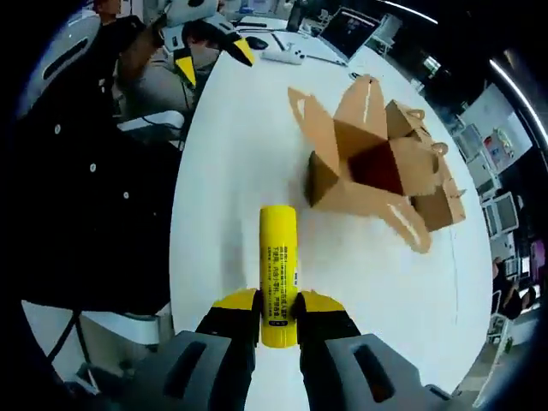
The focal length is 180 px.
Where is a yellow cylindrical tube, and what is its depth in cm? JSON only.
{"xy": [278, 218], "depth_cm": 11.5}
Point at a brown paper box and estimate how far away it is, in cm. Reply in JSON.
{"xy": [354, 200], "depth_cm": 18.4}
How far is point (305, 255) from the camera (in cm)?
21.1
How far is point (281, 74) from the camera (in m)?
0.366
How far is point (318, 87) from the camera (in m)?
0.373
